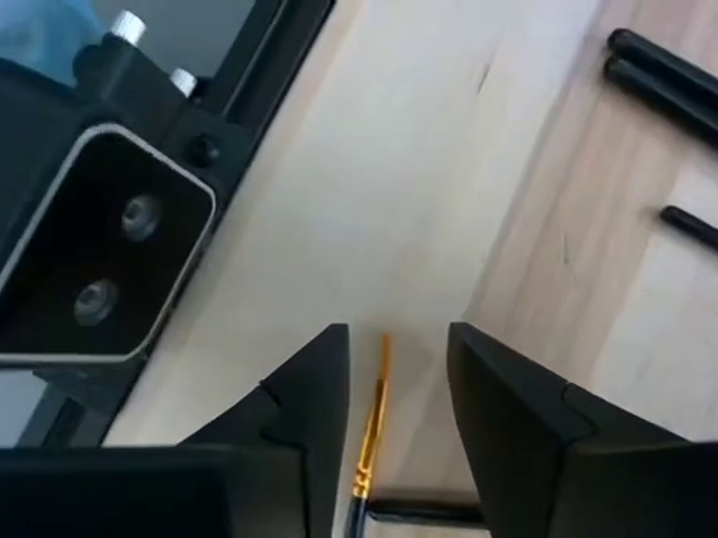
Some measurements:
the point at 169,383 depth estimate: 4.4 in
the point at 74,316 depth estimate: 3.8 in
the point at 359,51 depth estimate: 4.6 in
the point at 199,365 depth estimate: 4.4 in
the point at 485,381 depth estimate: 3.2 in
